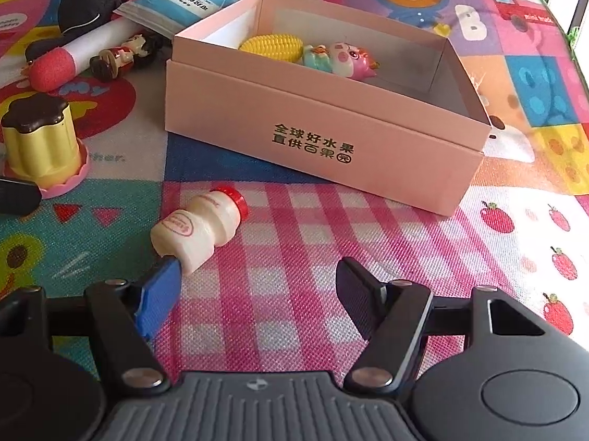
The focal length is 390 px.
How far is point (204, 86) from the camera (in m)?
0.23
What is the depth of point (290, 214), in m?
0.21
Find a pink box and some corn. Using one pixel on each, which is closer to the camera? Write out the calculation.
Pink box: pixel (406, 134), depth ≈ 20.2 cm
Corn: pixel (278, 47), depth ≈ 34.8 cm
Comparison: 20.2 < 34.8
Answer: pink box
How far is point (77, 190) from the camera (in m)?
0.20
